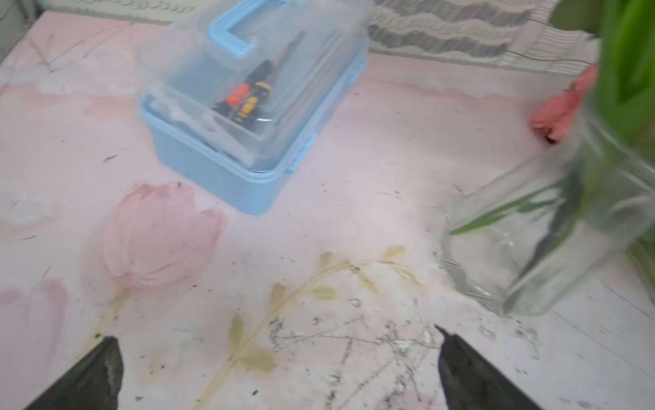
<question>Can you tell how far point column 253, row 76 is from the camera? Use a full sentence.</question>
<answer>The distance from the camera to point column 253, row 76 comes out to 300 mm.</answer>
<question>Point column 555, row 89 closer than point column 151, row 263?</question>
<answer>No</answer>
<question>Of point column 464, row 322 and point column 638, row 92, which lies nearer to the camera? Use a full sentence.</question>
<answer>In this photo, of point column 464, row 322 and point column 638, row 92, the one closer to the camera is point column 638, row 92.</answer>
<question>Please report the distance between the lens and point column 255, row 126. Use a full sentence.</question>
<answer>Measured from the camera, point column 255, row 126 is 266 mm away.</answer>
